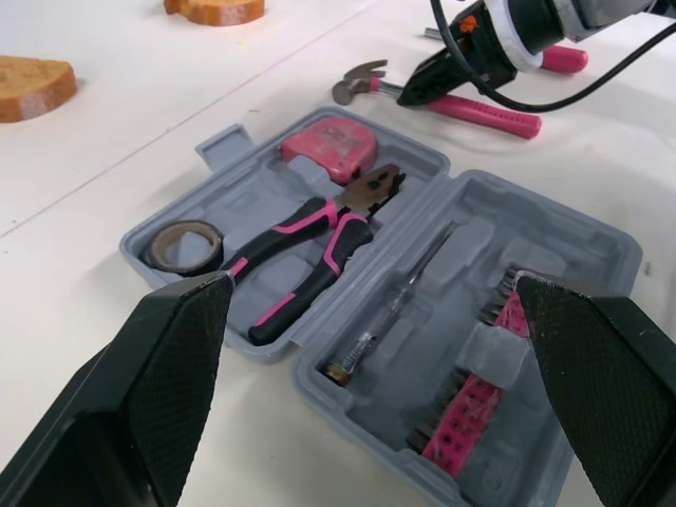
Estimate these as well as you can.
Measured from the camera, the open case at (227,149) is 11.4 inches away.
Looking through the camera, the spot at pixel (461,271) is about 9.5 inches away.
Checking the spot at pixel (198,370) against the spot at pixel (488,92), the one with less depth is the spot at pixel (198,370).
Between the spot at pixel (231,79) and the spot at pixel (526,209), the one closer to the camera is the spot at pixel (526,209).
The distance of the spot at pixel (345,439) from the open case at (227,149) is about 7.9 inches.
Measured point to point, the spot at pixel (526,209) and the spot at pixel (251,420) are 8.2 inches apart.
